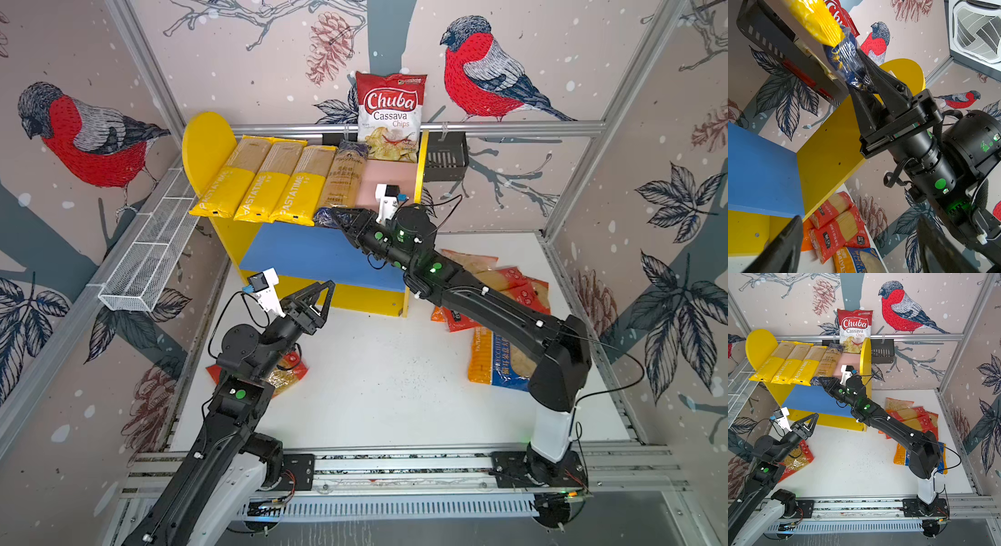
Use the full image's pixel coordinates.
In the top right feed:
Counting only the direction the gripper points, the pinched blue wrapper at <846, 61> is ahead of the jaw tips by 4 in.
